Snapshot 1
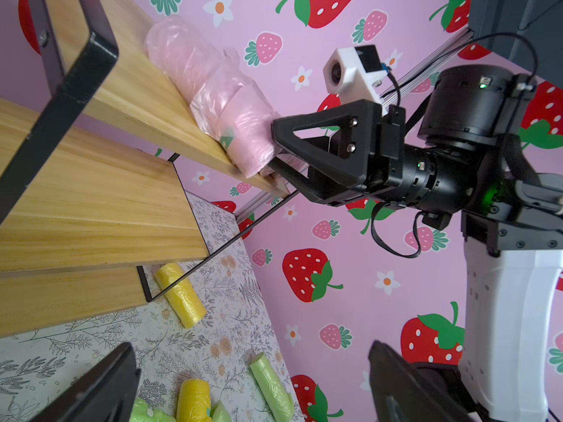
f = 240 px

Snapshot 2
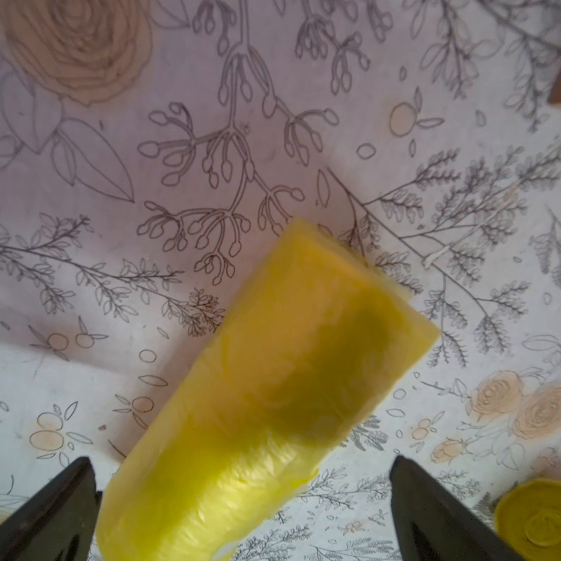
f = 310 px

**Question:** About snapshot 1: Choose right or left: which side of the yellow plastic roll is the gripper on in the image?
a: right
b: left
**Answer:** a

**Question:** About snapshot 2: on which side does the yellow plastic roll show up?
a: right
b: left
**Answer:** a

